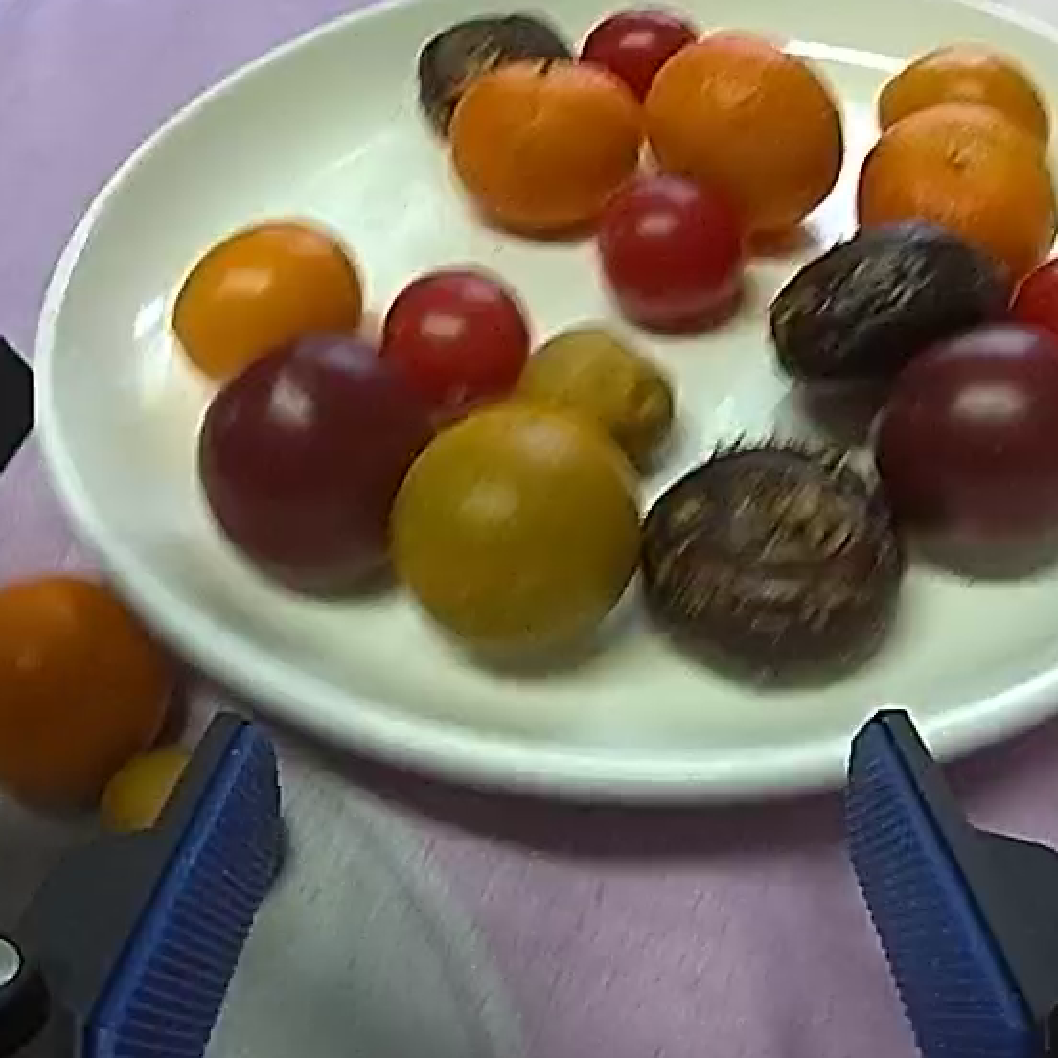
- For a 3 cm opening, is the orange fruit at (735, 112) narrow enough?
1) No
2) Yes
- 1
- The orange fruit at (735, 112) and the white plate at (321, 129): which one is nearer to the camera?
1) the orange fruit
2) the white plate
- 1
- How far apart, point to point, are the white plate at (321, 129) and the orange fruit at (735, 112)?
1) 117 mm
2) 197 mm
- 1
